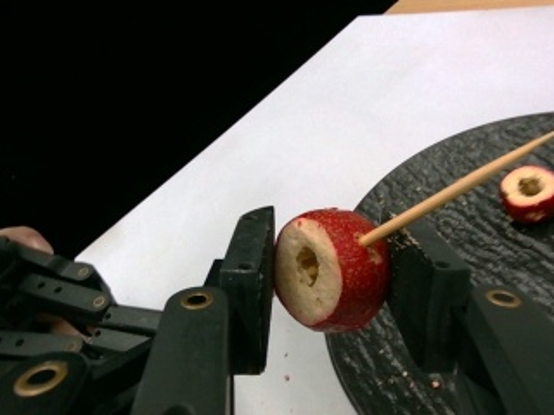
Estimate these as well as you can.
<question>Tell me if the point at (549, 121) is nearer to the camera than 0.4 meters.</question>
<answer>Yes.</answer>
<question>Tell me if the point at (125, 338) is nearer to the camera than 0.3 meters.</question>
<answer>Yes.</answer>
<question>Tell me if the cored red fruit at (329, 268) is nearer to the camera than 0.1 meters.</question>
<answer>Yes.</answer>
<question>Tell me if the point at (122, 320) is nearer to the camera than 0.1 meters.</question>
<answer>No.</answer>
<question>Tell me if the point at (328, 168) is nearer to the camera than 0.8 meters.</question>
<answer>Yes.</answer>
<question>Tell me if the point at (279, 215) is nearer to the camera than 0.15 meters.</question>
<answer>No.</answer>
